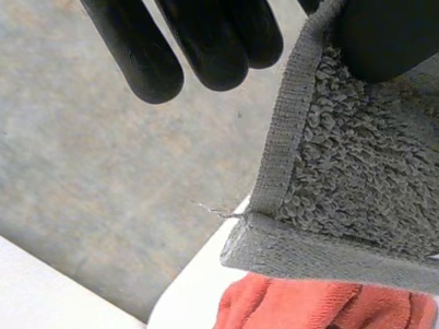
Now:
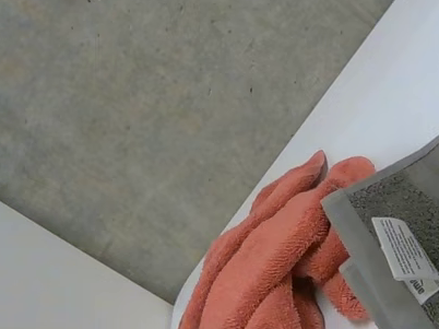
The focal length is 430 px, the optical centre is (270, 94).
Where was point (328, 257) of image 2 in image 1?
[360, 313]
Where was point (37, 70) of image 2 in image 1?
[23, 81]
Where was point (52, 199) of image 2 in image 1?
[27, 215]
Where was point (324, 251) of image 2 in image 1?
[357, 308]
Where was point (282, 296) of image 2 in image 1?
out of view
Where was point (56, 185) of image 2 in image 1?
[32, 200]
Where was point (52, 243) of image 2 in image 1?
[26, 261]
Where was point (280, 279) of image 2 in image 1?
out of view
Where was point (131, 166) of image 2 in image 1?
[114, 184]
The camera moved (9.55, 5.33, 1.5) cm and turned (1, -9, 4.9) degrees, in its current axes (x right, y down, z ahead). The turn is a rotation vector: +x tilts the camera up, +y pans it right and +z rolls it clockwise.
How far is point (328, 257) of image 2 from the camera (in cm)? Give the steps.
Match in image 1: (360, 313)
Lens distortion: small
With the camera's turn undone = (360, 313) rotated by (-1, 9, -4.9) degrees = (455, 322)
Disparity in x = 455 - 328 = 127 px
Pixels from centre = 455 - 270 = 185 px
Depth = (focal length × move right - pixels from centre × move ahead) / disparity = (430 × 9.55 - 185 × 1.5) / 127 = (4106.5 - 277.5) / 127 = 3829 / 127 = 30.1 cm
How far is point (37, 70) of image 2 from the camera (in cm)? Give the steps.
Match in image 1: (23, 81)
Lens distortion: small
With the camera's turn undone = (23, 81) rotated by (-1, 9, -4.9) degrees = (106, 106)
Disparity in x = 106 - 37 = 69 px
Pixels from centre = 106 - 270 = -164 px
Depth = (focal length × move right - pixels from centre × move ahead) / disparity = (430 × 9.55 - (-164) × 1.5) / 69 = (4106.5 - (-246)) / 69 = 4352.5 / 69 = 63.1 cm
